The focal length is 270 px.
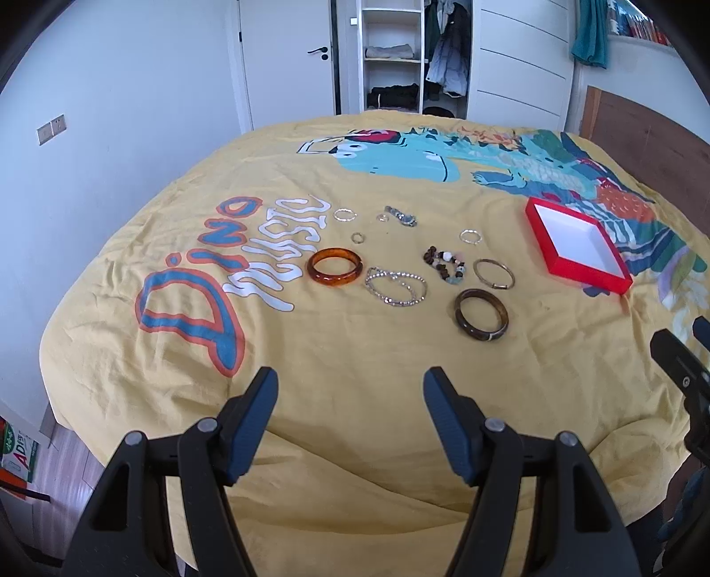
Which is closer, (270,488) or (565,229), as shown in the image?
(270,488)

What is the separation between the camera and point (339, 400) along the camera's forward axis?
24.2 centimetres

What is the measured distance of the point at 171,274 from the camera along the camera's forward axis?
36.6cm

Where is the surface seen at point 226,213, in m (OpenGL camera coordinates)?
(-0.251, 0.173, -0.487)

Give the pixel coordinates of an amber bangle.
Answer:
[334, 267]

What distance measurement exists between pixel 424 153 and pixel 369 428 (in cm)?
74.0

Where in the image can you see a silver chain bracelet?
[396,286]

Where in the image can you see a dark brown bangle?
[482,314]

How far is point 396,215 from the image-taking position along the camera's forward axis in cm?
46.5

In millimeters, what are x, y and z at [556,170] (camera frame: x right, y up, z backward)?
(743, 469, -698)

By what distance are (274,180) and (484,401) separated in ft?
1.933

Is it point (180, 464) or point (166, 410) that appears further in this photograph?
point (166, 410)

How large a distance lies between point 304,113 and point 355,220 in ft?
6.339

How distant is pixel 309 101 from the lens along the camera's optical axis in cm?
169.5

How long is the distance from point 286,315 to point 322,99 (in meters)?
2.050

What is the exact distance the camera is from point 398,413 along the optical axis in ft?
0.756

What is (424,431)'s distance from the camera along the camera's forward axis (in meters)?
0.218

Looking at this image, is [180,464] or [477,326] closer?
[180,464]

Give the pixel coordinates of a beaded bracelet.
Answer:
(446, 265)

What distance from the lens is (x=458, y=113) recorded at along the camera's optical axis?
60.75 inches

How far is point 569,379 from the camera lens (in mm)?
234

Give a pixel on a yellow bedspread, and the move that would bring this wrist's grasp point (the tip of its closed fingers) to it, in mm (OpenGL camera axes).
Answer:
[355,422], offset (4, -75, -97)

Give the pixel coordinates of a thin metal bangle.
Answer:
(494, 274)
